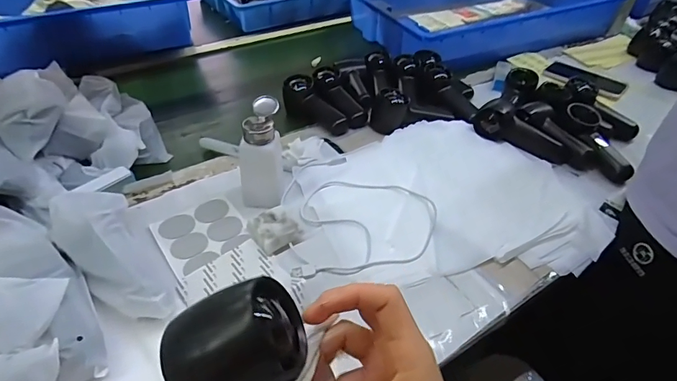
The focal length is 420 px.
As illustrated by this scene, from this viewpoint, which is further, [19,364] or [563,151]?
[563,151]

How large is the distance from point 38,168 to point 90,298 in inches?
9.21

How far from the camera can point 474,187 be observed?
64.1 cm

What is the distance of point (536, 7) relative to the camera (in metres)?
1.455

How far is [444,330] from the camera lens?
1.590 feet

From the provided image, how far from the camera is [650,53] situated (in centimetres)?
109.2

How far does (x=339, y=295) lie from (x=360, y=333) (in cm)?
4.4

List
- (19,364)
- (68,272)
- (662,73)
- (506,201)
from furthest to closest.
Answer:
1. (662,73)
2. (506,201)
3. (68,272)
4. (19,364)

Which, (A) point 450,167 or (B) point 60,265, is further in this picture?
(A) point 450,167

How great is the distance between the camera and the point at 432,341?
46.7 centimetres

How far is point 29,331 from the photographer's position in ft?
1.338

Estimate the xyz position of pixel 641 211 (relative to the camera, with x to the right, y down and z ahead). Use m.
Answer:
(0.412, 0.029, 0.575)

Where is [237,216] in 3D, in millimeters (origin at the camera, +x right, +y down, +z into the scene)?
(-141, 36, 590)

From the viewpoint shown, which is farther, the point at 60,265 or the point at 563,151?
the point at 563,151

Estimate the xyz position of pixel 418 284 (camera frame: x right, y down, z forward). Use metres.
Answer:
(0.100, 0.117, 0.523)

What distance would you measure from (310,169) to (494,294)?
1.075ft

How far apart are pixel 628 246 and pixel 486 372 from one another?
273 mm

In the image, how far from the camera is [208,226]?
578mm

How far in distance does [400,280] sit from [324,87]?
0.454m

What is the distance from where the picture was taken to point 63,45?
90.8cm

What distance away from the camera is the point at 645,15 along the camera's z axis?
1431 mm

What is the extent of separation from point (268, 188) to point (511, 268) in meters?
0.339

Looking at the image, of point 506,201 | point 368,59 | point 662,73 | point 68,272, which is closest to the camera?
point 68,272
